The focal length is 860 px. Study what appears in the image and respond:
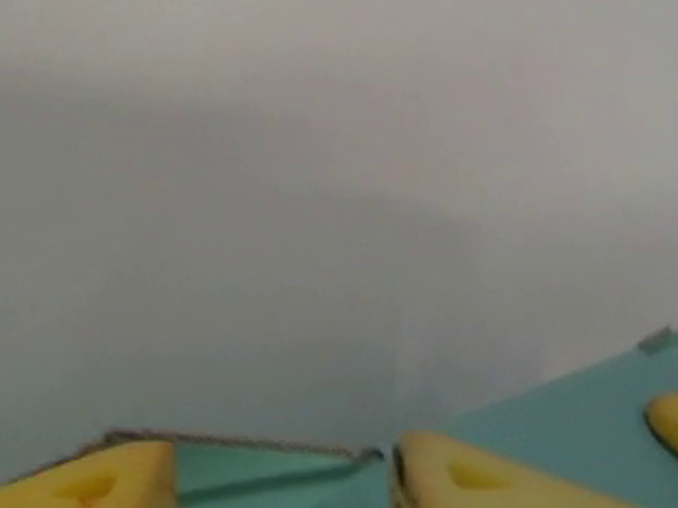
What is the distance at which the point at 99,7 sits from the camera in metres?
0.229

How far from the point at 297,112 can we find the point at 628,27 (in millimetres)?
284

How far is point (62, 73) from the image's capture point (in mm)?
219

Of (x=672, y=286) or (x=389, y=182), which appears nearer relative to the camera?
(x=389, y=182)

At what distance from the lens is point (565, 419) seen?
214mm

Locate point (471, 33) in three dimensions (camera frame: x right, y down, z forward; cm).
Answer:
(5.7, -9.5, 36.7)

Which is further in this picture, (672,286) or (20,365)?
(672,286)

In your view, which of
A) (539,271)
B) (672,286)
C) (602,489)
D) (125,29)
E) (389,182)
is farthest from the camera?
(672,286)

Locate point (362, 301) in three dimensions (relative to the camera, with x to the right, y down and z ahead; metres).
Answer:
(0.008, 0.016, 0.298)

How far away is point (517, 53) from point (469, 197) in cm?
8.6

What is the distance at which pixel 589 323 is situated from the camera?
413 millimetres

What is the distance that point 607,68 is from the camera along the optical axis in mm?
460

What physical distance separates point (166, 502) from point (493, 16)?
33.2 centimetres

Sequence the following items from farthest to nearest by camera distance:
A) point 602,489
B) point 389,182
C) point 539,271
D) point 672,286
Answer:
point 672,286 → point 539,271 → point 389,182 → point 602,489

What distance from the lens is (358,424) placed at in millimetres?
291

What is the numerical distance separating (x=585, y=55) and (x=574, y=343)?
0.149 m

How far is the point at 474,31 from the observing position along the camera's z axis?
368 mm

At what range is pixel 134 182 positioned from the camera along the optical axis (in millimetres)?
233

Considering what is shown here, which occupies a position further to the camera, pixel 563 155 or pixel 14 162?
pixel 563 155

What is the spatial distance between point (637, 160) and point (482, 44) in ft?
0.481

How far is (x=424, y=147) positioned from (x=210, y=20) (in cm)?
10.9

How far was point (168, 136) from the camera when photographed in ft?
0.797

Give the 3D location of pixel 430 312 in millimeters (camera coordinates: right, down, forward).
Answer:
(33, 21, 325)
